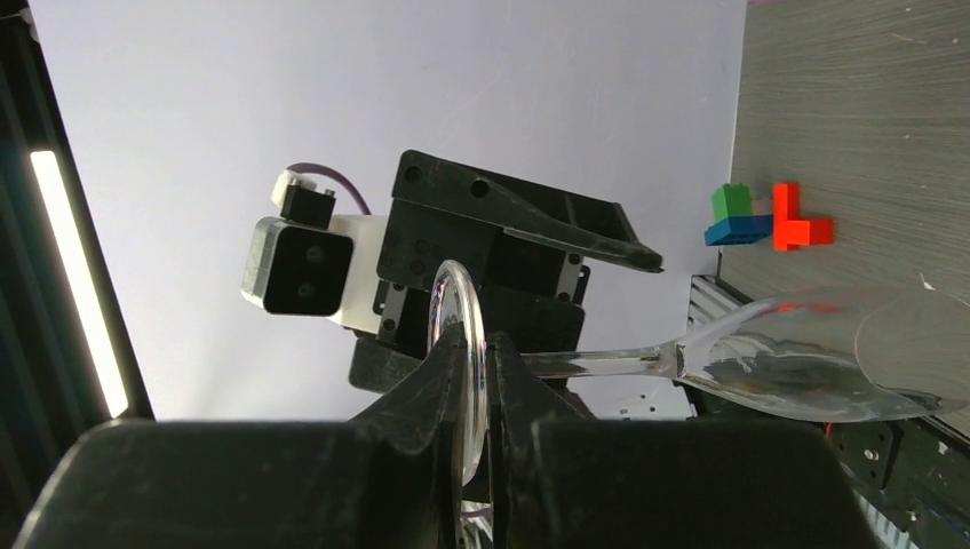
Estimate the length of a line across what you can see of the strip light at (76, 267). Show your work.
True size ≈ 118.8 cm
Opposite edges: (41, 151), (120, 412)
Size in pixels = sqrt((120 - 41)^2 + (412 - 151)^2) = 273 px
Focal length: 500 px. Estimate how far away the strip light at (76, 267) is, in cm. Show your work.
Depth = focal length * true size / size in pixels = 500 * 118.8 / 273 = 217.6 cm
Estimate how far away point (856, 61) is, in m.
0.453
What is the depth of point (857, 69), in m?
0.454
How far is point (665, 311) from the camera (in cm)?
82.9
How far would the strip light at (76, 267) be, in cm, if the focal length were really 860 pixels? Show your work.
Depth = focal length * true size / size in pixels = 860 * 118.8 / 273 = 374.2 cm
